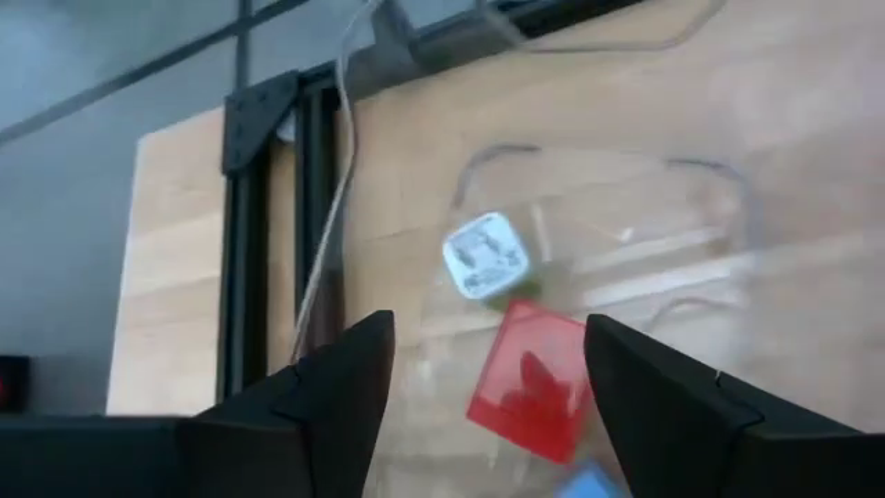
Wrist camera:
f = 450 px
For the fingers to point right at the red block seen at (534, 383), the wrist-cam view says move down.
Relative to the gripper, the red block seen at (534, 383) is on the right.
Depth-wise, along the approach, the pale block seen at (483, 259) lies in front of the fingers by 8 cm.
